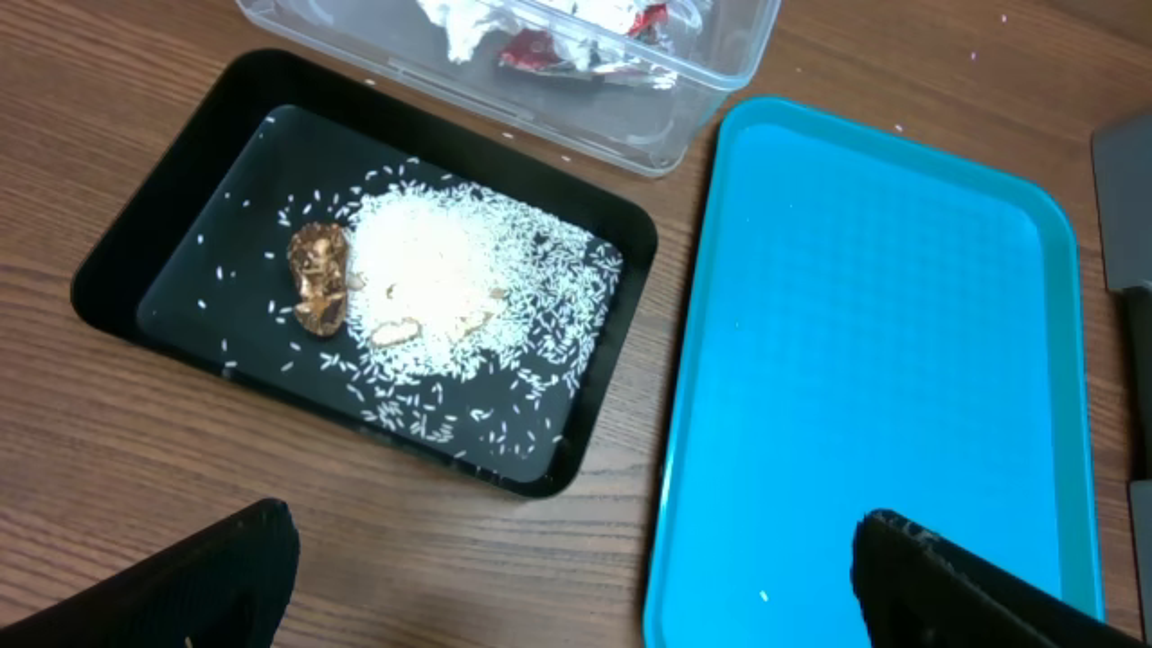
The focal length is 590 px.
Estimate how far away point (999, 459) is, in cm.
40.6
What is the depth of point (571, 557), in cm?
33.6
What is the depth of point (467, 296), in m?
0.358
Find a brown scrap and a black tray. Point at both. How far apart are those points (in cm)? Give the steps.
Brown scrap: pixel (319, 276), depth ≈ 32.3 cm
Black tray: pixel (126, 270), depth ≈ 30.6 cm
Gap in the image plane ≈ 9.5 cm
Depth gap = 32.3 − 30.6 = 1.7 cm
Distance = √(gap in the image plane² + depth gap²) = √(9.5² + 1.7²) = 9.7 cm
